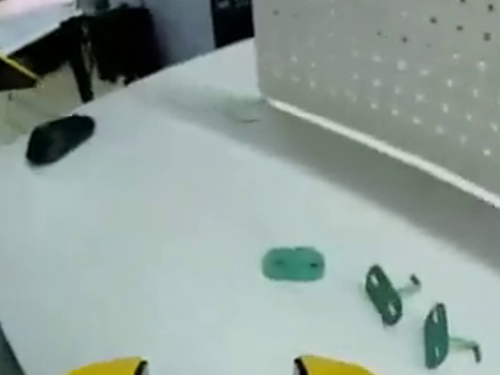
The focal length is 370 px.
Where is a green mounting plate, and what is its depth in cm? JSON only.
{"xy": [286, 264], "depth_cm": 26.1}
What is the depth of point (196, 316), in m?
0.243
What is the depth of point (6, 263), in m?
0.293
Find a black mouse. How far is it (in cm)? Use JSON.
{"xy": [55, 138], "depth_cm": 42.1}
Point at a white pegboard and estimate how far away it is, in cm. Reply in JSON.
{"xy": [469, 13], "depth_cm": 23.3}
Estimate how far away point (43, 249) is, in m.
0.305
